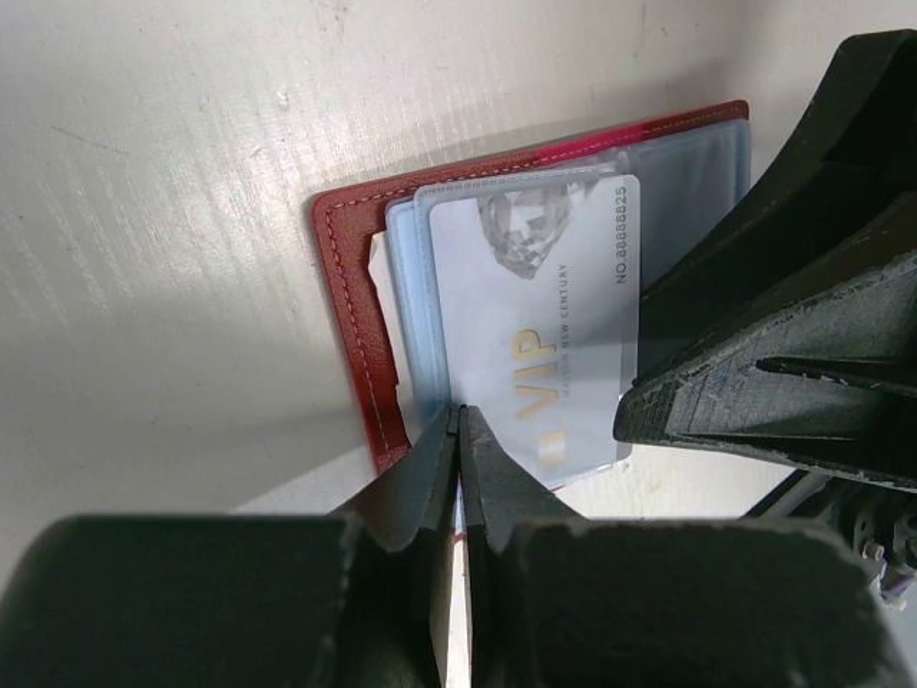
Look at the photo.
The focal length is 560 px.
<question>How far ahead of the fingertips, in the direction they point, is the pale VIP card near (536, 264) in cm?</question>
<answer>About 2.5 cm</answer>
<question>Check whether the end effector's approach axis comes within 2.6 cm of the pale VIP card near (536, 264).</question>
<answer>No</answer>
